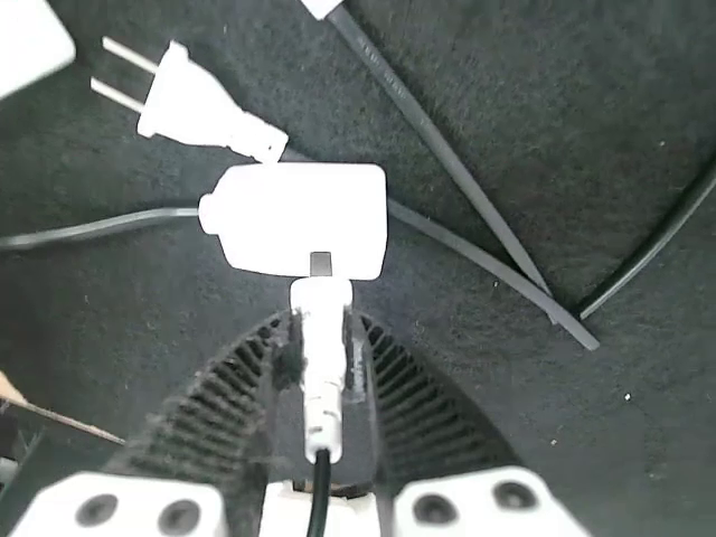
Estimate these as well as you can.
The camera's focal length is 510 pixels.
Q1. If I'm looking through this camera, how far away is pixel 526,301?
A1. 179 millimeters

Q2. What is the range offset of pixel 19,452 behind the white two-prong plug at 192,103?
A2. 104 millimeters

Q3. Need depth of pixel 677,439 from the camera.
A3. 214 millimeters

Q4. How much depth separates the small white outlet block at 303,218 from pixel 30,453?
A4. 91 millimeters

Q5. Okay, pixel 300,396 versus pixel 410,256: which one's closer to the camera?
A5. pixel 410,256

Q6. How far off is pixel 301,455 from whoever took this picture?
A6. 234 millimeters

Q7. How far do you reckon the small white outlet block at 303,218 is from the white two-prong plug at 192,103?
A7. 45 millimeters

